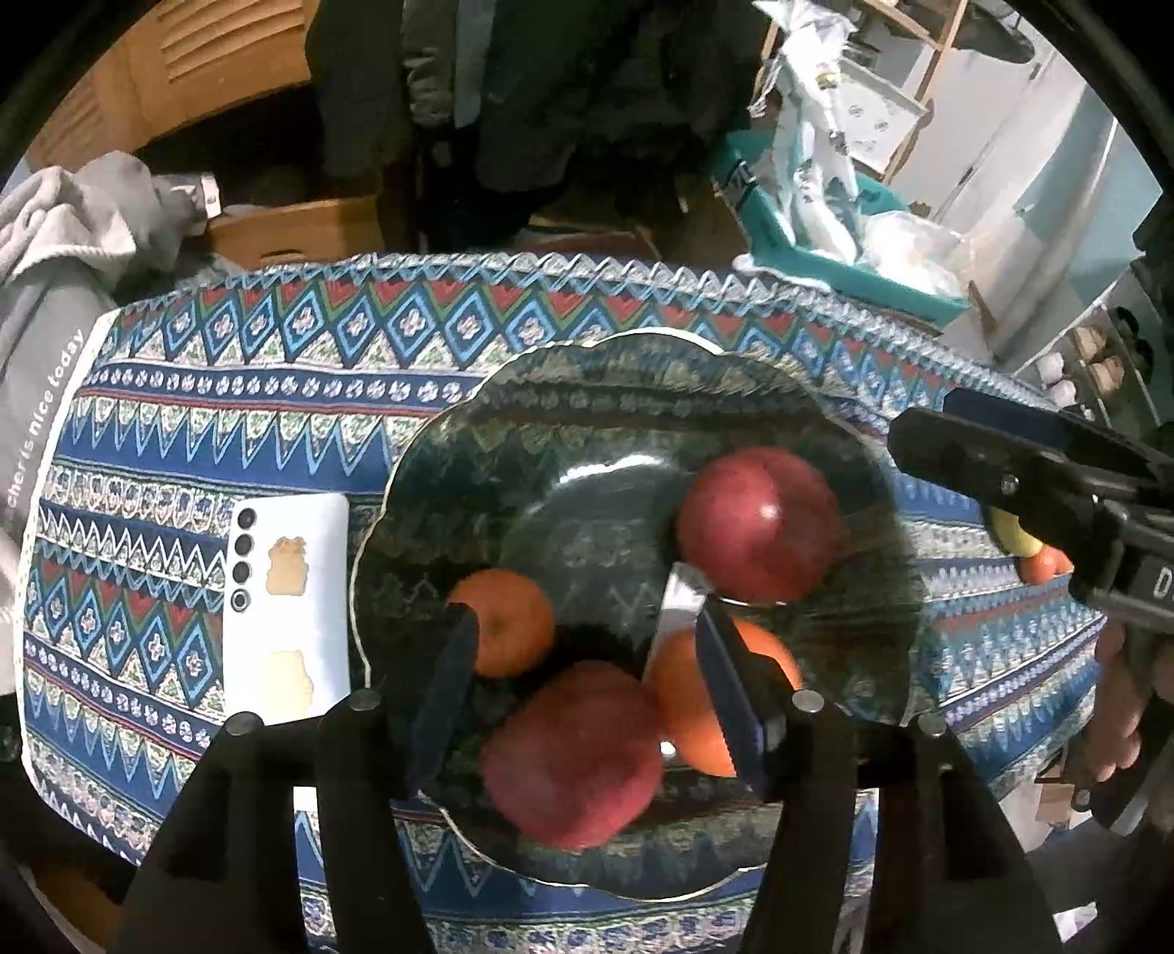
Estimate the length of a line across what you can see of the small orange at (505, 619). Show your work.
Actual size ≈ 4.4 cm
Edges: (485, 569), (526, 671)
Size in the image = √((526 − 485)² + (671 − 569)²) = 110 px
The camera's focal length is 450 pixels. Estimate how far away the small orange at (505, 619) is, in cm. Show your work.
Depth = focal length × actual size ÷ size in the image = 450 × 4.4 ÷ 110 = 18.0 cm
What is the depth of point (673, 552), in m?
0.222
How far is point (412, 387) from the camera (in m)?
0.235
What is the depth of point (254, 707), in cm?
15.6
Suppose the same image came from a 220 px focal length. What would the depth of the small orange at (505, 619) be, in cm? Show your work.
Depth = focal length × actual size ÷ size in the image = 220 × 4.4 ÷ 110 = 8.8 cm
